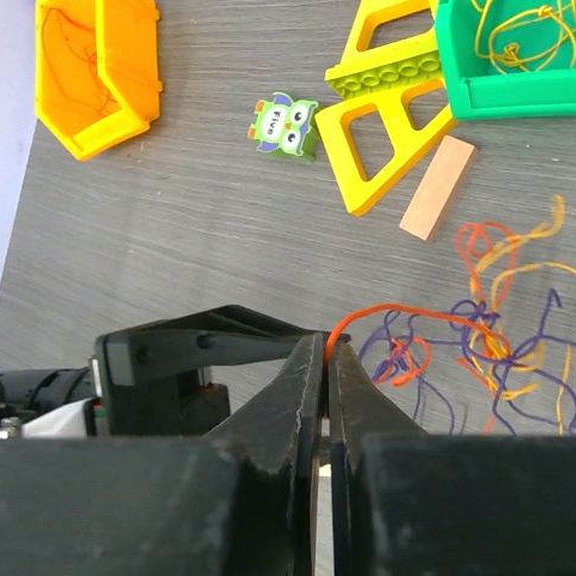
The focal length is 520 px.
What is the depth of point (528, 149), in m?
0.358
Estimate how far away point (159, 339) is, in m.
0.233
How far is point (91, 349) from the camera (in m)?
0.600
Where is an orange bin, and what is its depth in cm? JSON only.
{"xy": [108, 78], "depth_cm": 50.7}
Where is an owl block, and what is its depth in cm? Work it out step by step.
Pixel: (285, 132)
Edge pixels: (278, 156), (293, 99)
Apparent size = √((293 - 278)² + (156 - 99)²) = 59 px
True size ≈ 5.0 cm
Distance = focal length · true size / apparent size = 520 · 5.0 / 59 = 44.1 cm
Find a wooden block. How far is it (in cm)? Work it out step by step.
Pixel: (457, 153)
Edge pixels: (415, 234), (462, 141)
Apparent size = √((462 - 415)² + (234 - 141)²) = 104 px
True size ≈ 7.4 cm
Distance = focal length · true size / apparent size = 520 · 7.4 / 104 = 37.0 cm
